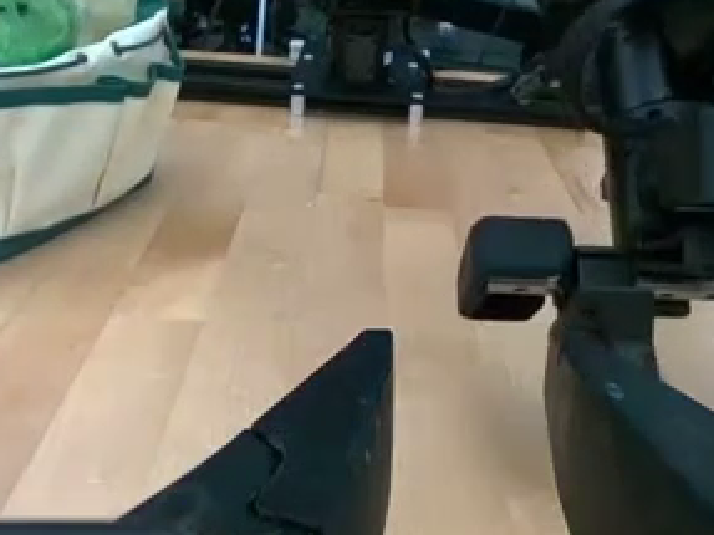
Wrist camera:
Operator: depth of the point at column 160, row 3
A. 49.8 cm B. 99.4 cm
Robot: A. 49.8 cm
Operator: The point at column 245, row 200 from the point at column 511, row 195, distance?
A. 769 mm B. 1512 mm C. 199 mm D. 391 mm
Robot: C. 199 mm
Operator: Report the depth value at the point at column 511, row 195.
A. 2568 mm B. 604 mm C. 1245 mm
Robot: B. 604 mm
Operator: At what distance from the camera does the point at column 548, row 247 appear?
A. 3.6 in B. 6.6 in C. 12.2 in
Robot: C. 12.2 in
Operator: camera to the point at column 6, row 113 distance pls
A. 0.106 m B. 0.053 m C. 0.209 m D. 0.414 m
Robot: D. 0.414 m
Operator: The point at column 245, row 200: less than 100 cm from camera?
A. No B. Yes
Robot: B. Yes
